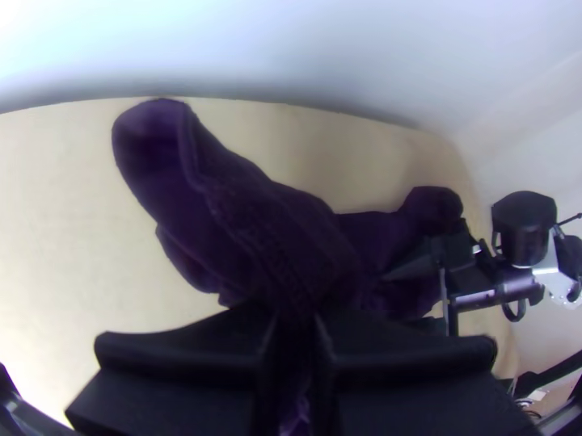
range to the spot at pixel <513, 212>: 195 millimeters.
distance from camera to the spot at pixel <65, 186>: 205 millimeters.
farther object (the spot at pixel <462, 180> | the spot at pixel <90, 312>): The spot at pixel <462, 180>.
